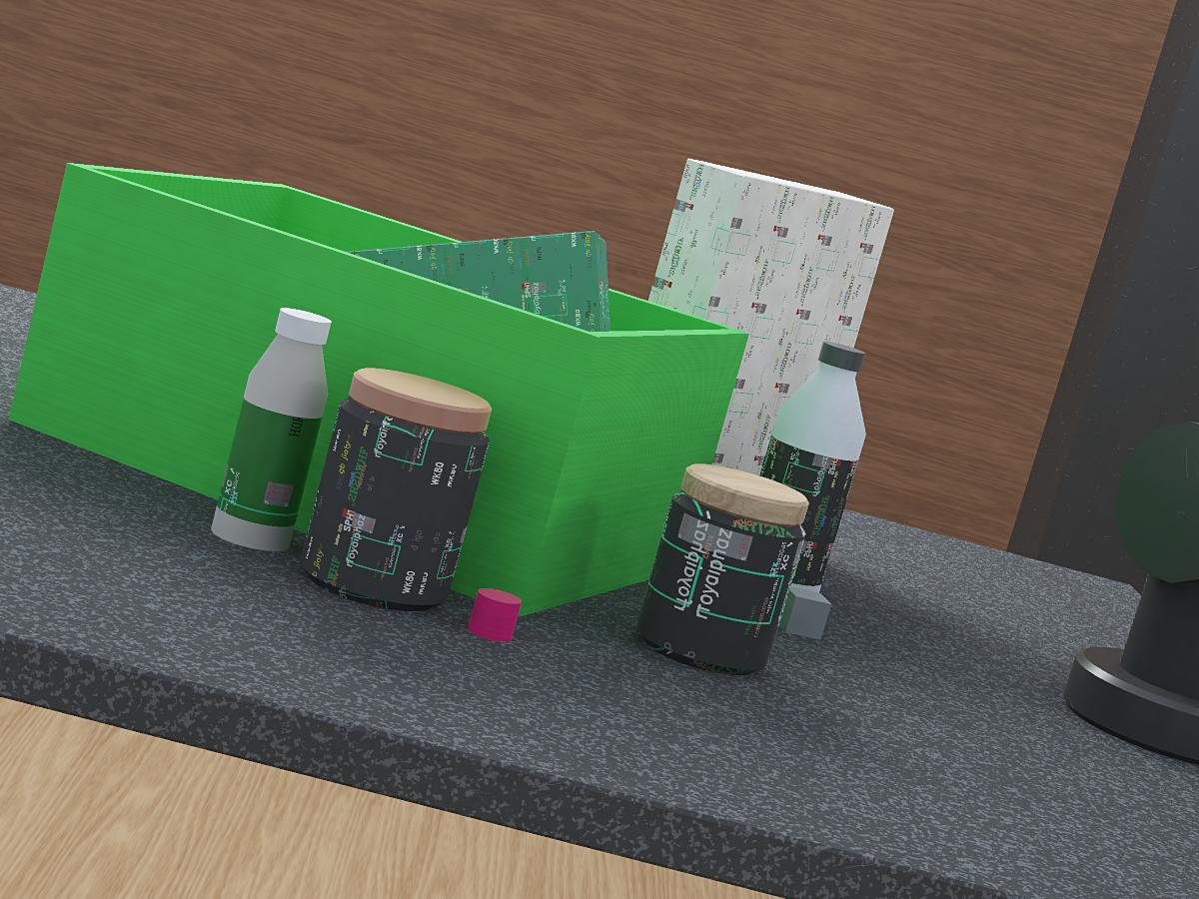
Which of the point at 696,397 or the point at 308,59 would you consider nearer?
the point at 696,397

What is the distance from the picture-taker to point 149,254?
1.406 meters

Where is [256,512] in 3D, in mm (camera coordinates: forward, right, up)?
(1301, -197, -36)

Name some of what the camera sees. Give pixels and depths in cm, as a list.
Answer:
- bottle (275, 437): 129.3 cm

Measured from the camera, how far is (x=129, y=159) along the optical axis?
14.770 ft

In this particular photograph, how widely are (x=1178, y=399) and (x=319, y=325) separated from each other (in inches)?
62.66

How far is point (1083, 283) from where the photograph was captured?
425.0 cm

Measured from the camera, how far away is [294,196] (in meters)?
1.650

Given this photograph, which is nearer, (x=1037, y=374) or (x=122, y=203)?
(x=122, y=203)

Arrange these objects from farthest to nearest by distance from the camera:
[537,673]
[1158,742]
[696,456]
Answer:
[696,456], [1158,742], [537,673]

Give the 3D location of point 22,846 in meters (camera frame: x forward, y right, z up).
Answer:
(2.443, -0.623, -0.429)

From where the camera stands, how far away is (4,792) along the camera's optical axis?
2574mm

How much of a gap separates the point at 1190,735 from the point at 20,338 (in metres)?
0.911

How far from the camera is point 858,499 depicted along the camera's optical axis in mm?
4369

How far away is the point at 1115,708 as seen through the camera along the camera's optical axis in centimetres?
141.9

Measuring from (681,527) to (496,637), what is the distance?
0.133 metres

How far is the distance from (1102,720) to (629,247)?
3.011m

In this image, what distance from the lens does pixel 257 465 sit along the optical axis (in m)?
1.296
